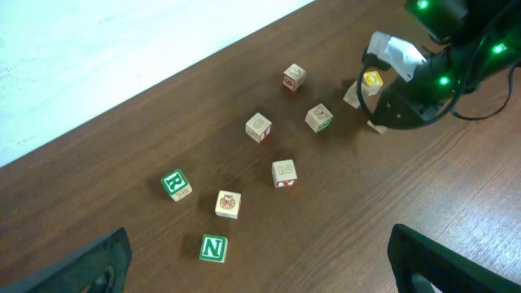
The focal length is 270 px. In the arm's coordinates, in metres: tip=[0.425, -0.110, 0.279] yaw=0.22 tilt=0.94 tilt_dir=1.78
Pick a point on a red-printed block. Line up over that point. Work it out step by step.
Red-printed block: at (284, 172)
Where the gripper would land: (255, 273)
Offset right in the image ≈ 0.040 m
Offset up in the image ≈ 0.132 m
Image right, in the arm's axes = (cos(yaw), sin(yaw)) = (cos(0.22), sin(0.22)) = (0.976, 0.218)
Image up, in the arm's axes = (-sin(yaw), cos(yaw)) = (-0.218, 0.976)
Move = offset right · image right + offset up · image up = 0.040 · (0.976, 0.218) + 0.132 · (-0.218, 0.976) = (0.010, 0.138) m
Goal = tip + move = (0.425, -0.110) + (0.010, 0.138) = (0.435, 0.028) m
Length of the move = √(0.010² + 0.138²) = 0.138 m
Lined up before moving (within 0.02 m)? 0.138 ≥ 0.02, so no
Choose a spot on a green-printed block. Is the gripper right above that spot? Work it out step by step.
Green-printed block: at (319, 115)
Where the gripper would land: (255, 273)
Offset right in the image ≈ 0.099 m
Offset up in the image ≈ 0.232 m
Image right, in the arm's axes = (cos(yaw), sin(yaw)) = (cos(0.22), sin(0.22)) = (0.976, 0.218)
Image up, in the arm's axes = (-sin(yaw), cos(yaw)) = (-0.218, 0.976)
Move = offset right · image right + offset up · image up = 0.099 · (0.976, 0.218) + 0.232 · (-0.218, 0.976) = (0.046, 0.248) m
Goal = tip + move = (0.425, -0.110) + (0.046, 0.248) = (0.471, 0.138) m
Length of the move = √(0.046² + 0.248²) = 0.252 m
Lined up (within 0.02 m)? 0.252 ≥ 0.02, so no
